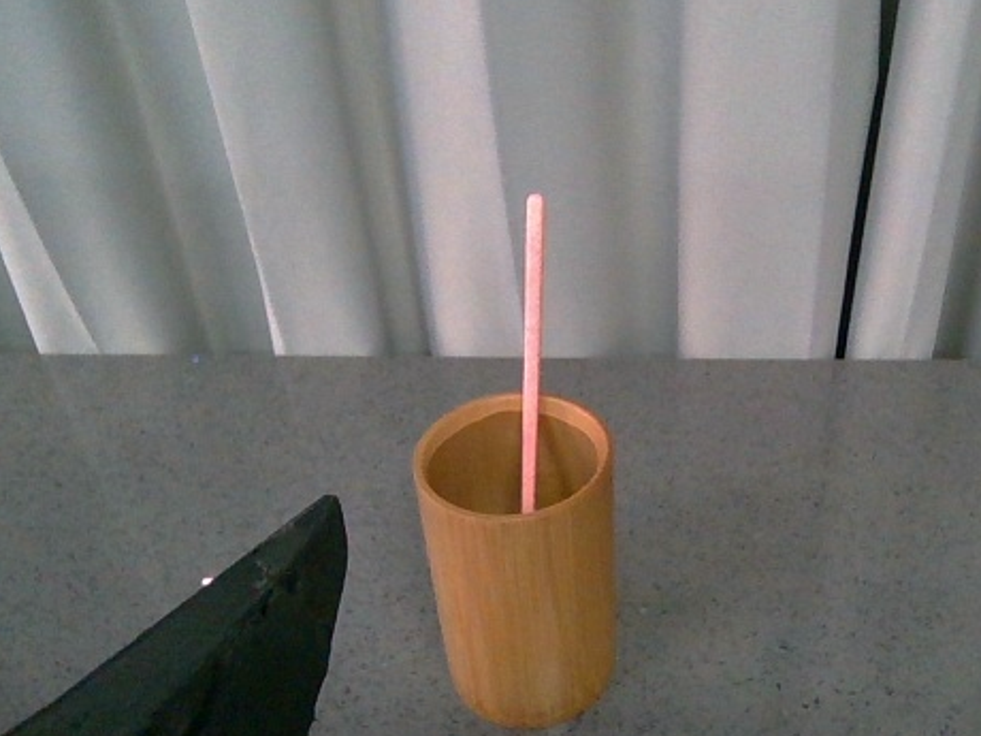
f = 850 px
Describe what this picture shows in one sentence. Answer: A round wooden cup with a thin pink stick standing in it sits on a speckled grey surface in front of pale curtains, with a dark gripper finger at the lower left.
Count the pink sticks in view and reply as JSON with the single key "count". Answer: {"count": 1}
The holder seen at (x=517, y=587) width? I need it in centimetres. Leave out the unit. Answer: 7.5
